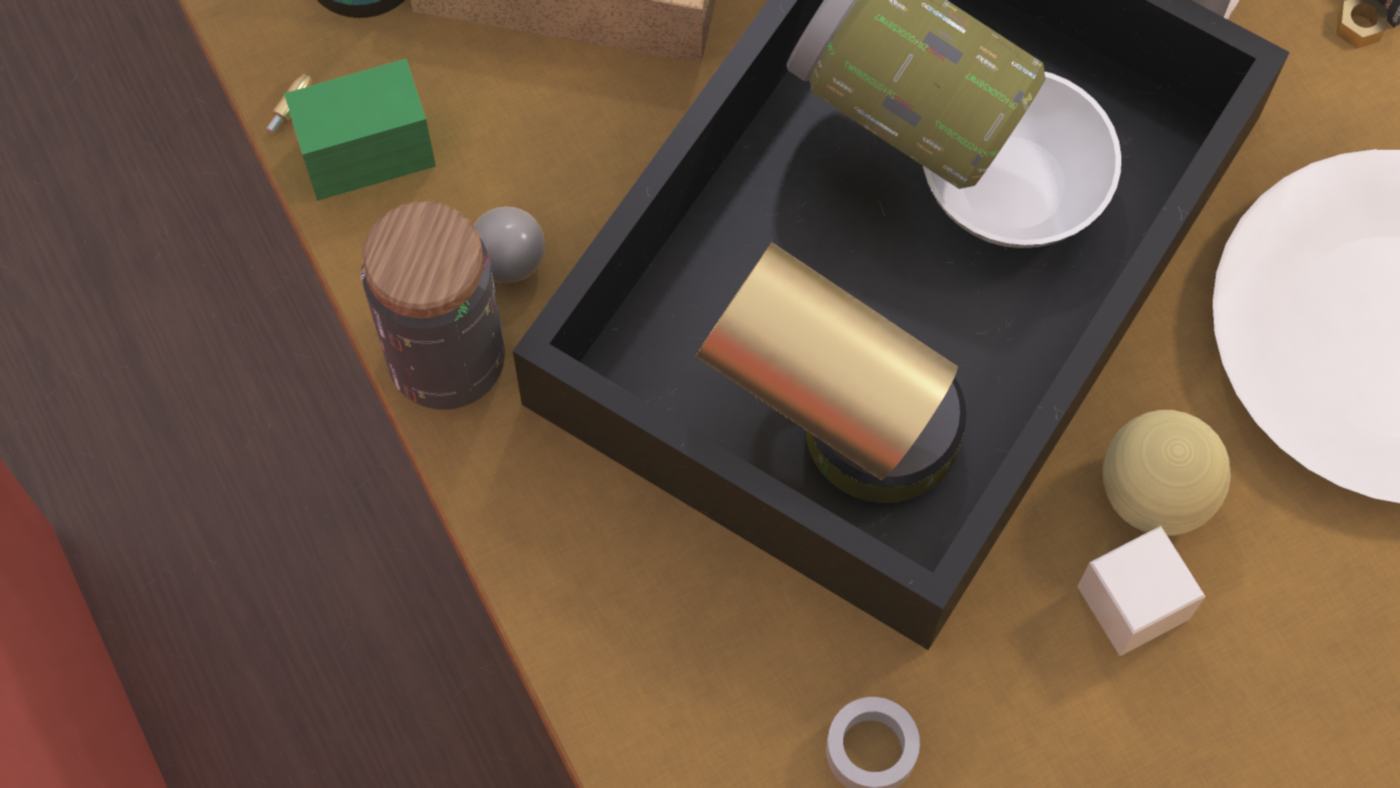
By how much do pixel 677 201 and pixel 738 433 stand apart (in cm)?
13.5

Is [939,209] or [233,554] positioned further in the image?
[233,554]

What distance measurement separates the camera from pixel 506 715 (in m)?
1.967

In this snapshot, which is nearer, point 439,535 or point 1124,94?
point 1124,94

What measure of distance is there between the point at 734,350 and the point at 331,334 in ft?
3.229

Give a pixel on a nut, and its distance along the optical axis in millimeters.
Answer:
(1357,32), 1376 millimeters

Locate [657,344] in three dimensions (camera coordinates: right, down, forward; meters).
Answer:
(-0.024, -0.028, 1.310)

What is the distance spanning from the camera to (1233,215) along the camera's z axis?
1346 mm

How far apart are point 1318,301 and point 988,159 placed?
218 millimetres

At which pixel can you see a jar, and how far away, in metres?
(920, 79), 1.243 metres

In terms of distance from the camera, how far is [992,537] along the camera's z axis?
1227 millimetres

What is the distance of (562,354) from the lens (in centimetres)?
122.9

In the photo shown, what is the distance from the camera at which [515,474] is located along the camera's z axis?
4.211ft

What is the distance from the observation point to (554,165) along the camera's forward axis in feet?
4.446

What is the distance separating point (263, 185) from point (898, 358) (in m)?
1.110

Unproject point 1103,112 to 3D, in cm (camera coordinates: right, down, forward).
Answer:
(22.7, -15.8, 132.4)

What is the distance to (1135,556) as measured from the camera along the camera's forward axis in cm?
122.2

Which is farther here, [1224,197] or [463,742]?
[463,742]

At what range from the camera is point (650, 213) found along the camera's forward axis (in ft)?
4.179
